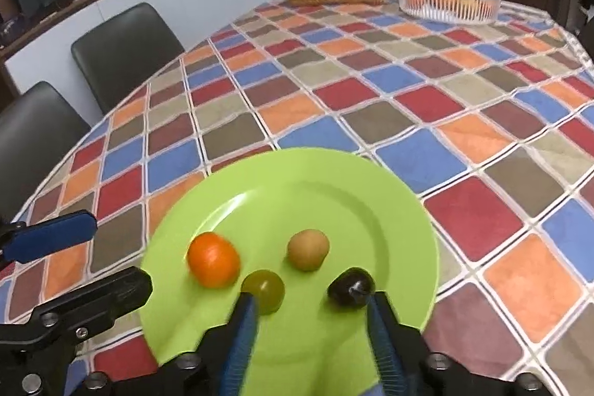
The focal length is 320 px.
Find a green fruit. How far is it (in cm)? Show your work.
Location: (265, 286)
Endpoints: (252, 273), (279, 307)
Span in the image = √((279 − 252)² + (307 − 273)²) = 43 px
Real span ≈ 2.8 cm
Distance from the camera = focal length × real span / span in the image = 320 × 2.8 / 43 = 20.8 cm
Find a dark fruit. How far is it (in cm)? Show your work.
Location: (352, 288)
Endpoints: (339, 305), (364, 270)
Span in the image = √((364 − 339)² + (305 − 270)²) = 43 px
Real span ≈ 2.6 cm
Distance from the camera = focal length × real span / span in the image = 320 × 2.6 / 43 = 19.3 cm
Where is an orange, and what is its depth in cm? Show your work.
Location: (213, 260)
Endpoints: (194, 237), (231, 283)
Span in the image = √((231 − 194)² + (283 − 237)²) = 59 px
Real span ≈ 4.0 cm
Distance from the camera = focal length × real span / span in the image = 320 × 4.0 / 59 = 21.7 cm
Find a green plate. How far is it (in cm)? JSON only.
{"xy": [311, 361], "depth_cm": 17.6}
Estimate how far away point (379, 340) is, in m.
0.102
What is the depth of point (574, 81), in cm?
36.4
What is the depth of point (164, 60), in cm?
95.3
